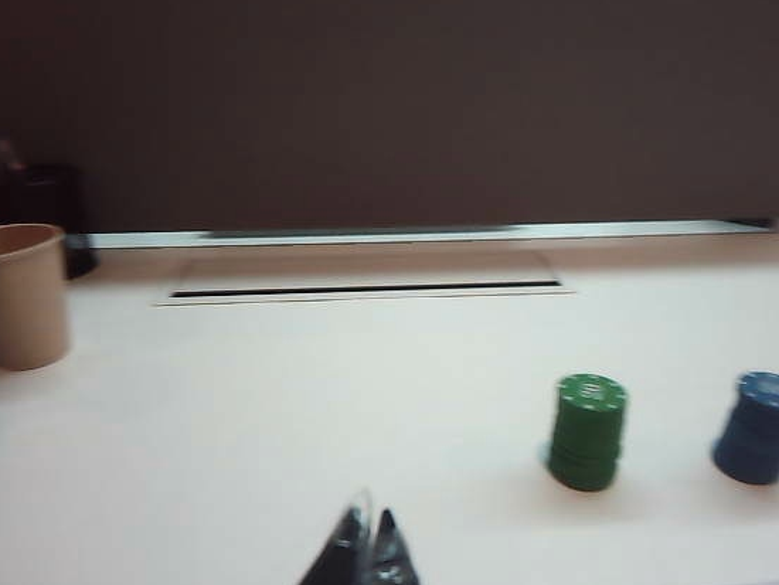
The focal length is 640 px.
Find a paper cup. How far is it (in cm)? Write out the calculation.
Location: (13, 261)
Edge pixels: (12, 225), (20, 368)
Apparent size = sqrt((20 - 12)^2 + (368 - 225)^2) = 143 px
Physical size ≈ 10.6 cm
Depth = focal length * physical size / apparent size = 640 * 10.6 / 143 = 47.4 cm
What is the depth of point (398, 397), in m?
0.445
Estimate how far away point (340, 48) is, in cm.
63.0
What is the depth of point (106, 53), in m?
0.609
